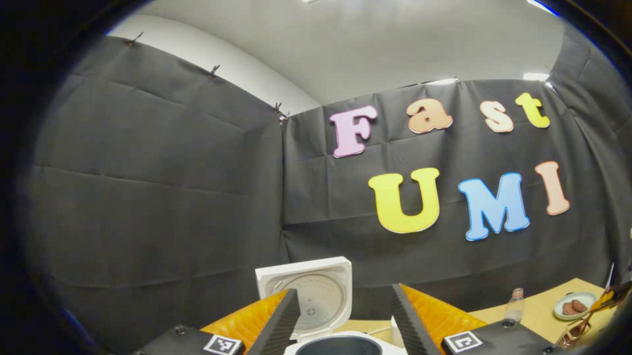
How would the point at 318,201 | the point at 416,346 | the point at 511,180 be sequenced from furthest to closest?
the point at 318,201
the point at 511,180
the point at 416,346

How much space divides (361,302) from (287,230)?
0.638 meters

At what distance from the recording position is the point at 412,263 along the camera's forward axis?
825 millimetres

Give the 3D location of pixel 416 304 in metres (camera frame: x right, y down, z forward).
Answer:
(0.060, 0.089, 0.096)

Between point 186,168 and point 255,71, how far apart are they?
7.367ft

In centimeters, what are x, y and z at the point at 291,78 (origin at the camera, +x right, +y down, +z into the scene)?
(-42.6, -177.0, 297.8)

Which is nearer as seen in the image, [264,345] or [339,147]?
[264,345]

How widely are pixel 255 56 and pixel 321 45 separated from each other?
0.953 meters

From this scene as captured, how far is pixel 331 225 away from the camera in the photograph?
110.1 cm

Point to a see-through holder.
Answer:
(570, 336)

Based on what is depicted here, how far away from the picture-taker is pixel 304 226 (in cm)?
118.0

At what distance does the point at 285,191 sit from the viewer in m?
1.344

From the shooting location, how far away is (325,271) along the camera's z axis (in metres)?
0.494

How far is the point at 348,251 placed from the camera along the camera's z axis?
100.0cm

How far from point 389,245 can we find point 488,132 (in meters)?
0.866

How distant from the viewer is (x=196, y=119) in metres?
0.919

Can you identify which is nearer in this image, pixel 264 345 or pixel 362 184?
pixel 264 345

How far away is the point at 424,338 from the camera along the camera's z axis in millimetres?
59
